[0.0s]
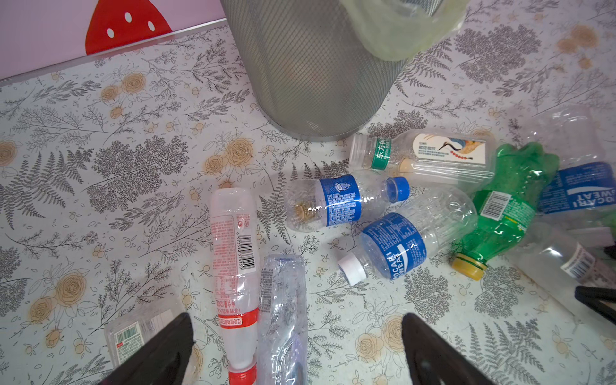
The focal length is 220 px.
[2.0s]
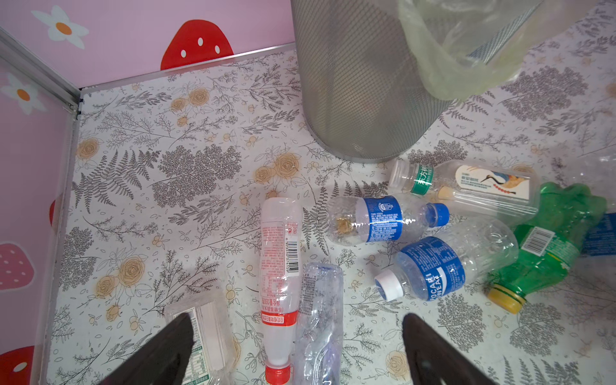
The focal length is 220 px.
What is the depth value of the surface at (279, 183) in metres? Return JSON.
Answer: {"result_m": 0.35}
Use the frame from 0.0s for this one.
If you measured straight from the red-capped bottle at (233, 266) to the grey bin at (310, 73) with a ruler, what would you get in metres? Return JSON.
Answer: {"result_m": 0.20}
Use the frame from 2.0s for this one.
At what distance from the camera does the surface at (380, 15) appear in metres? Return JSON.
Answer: {"result_m": 0.15}
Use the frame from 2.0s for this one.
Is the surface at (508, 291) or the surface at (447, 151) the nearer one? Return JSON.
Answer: {"result": "surface at (508, 291)"}
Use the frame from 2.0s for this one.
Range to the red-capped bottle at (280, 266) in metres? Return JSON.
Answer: {"result_m": 0.26}
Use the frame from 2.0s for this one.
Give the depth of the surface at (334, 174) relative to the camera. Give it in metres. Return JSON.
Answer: {"result_m": 0.35}
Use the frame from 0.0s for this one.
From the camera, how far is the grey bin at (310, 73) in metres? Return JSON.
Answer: {"result_m": 0.20}
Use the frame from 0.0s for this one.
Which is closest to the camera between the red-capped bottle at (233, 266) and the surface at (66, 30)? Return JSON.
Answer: {"result": "red-capped bottle at (233, 266)"}
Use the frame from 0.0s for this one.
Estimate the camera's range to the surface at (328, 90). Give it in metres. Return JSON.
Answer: {"result_m": 0.22}
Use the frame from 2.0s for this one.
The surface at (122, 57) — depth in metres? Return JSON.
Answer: {"result_m": 0.42}
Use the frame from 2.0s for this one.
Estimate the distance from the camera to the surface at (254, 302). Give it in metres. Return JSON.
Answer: {"result_m": 0.30}
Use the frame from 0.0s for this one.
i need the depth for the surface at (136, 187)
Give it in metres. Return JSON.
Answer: {"result_m": 0.32}
